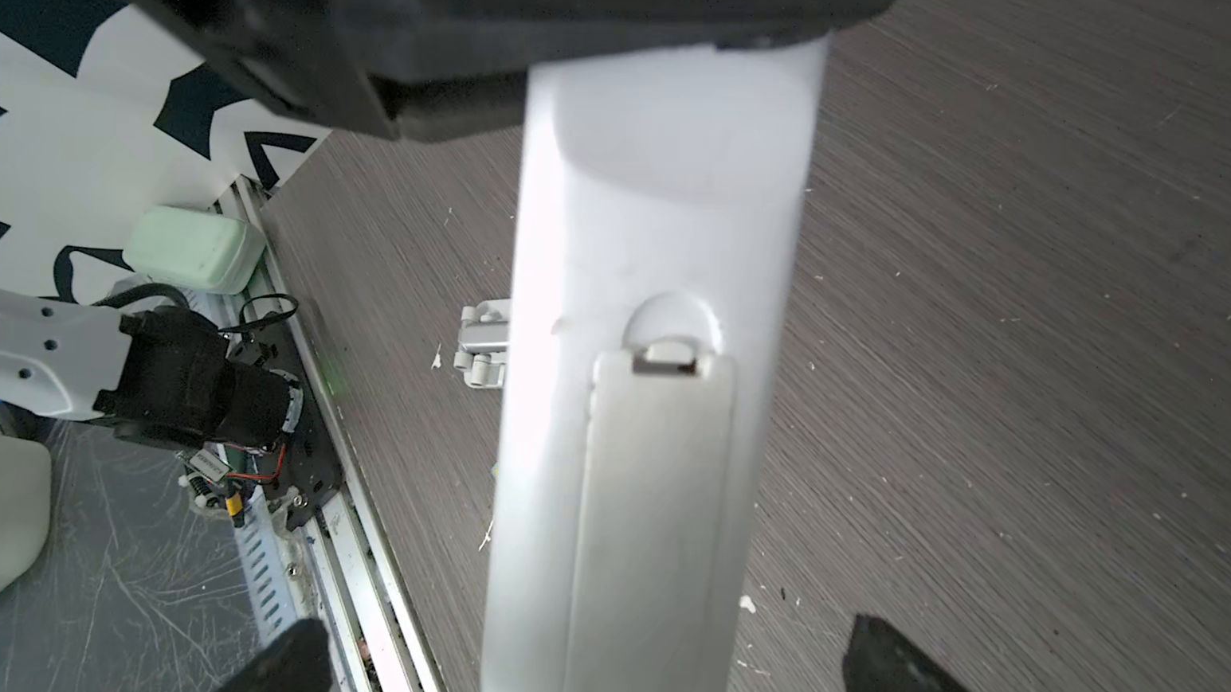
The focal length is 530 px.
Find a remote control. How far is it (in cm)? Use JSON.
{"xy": [648, 228], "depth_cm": 8.3}
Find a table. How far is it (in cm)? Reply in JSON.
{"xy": [1103, 271], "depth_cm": 27.6}
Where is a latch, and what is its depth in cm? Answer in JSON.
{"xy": [664, 360], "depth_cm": 8.6}
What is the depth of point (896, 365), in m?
0.301
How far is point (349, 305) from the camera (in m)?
0.498
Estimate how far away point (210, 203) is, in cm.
64.6
